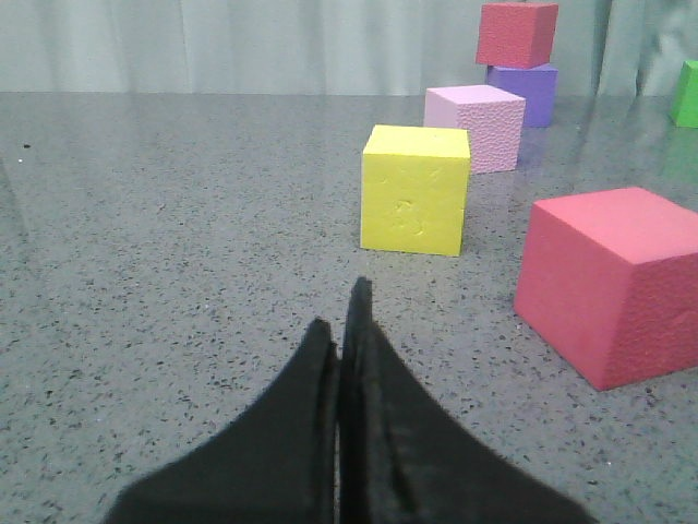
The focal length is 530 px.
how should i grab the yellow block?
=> grip it gently by two opposite sides
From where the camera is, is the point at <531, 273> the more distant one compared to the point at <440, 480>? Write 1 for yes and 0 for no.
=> 1
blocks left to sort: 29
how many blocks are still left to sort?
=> there are 29 blocks left to sort.
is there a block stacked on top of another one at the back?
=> yes, a red block is sitting on a purple one.
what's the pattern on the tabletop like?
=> grey and speckled
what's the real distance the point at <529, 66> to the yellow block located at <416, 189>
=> roughly 32.9 centimeters
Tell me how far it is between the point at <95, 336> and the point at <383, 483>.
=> Looks like 21.8 centimeters.
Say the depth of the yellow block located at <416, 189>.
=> I'd say 30.3 centimeters.
